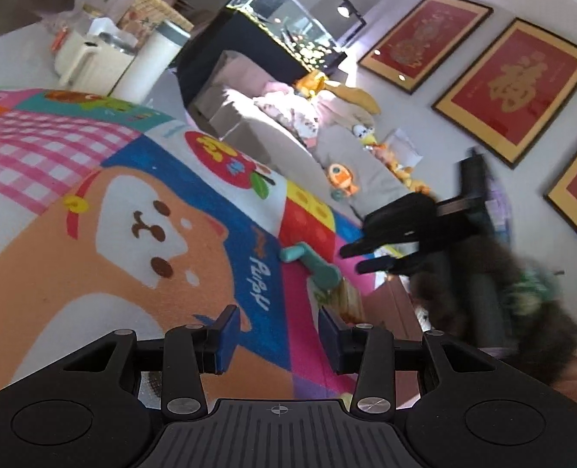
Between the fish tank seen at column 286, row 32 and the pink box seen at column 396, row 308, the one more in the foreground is the pink box.
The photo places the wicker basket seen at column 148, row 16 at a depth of two feet.
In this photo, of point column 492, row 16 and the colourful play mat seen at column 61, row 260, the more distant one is point column 492, row 16.
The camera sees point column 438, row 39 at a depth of six feet.
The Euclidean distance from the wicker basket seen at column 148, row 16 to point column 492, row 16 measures eight feet.
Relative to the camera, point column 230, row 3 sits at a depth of seven feet.
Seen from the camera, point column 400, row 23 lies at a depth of seven feet.
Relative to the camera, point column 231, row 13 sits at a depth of six feet.
